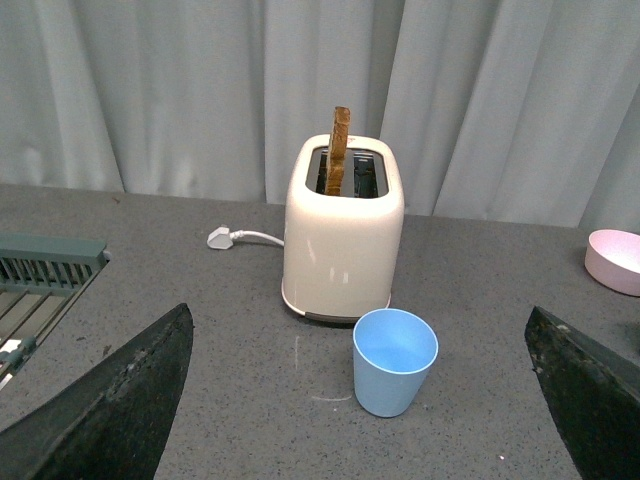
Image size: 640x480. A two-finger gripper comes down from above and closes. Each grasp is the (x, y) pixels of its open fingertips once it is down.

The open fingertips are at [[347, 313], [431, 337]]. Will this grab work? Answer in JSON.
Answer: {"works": false, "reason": "slips"}

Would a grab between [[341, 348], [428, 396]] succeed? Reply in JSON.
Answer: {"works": true}

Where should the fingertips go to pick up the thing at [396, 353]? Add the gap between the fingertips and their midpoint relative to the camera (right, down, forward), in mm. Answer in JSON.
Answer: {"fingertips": [[344, 346], [438, 372]], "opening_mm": 90, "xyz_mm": [67, 108, 379]}

